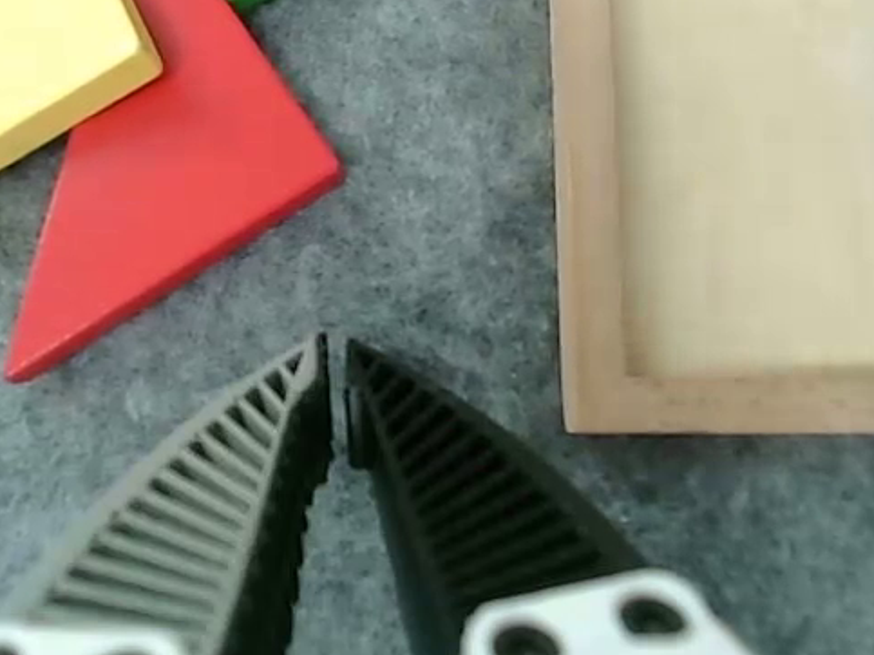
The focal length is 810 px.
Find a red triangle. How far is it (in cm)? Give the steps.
Pixel: (205, 158)
Endpoints: (72, 135), (304, 204)
Size in pixels = √((304 − 72)² + (204 − 135)²) = 242 px
True size ≈ 4.4 cm
Depth = focal length × true size / size in pixels = 810 × 4.4 / 242 = 14.7 cm
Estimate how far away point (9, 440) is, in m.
0.143
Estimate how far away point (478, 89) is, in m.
0.161
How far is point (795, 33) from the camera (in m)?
0.167
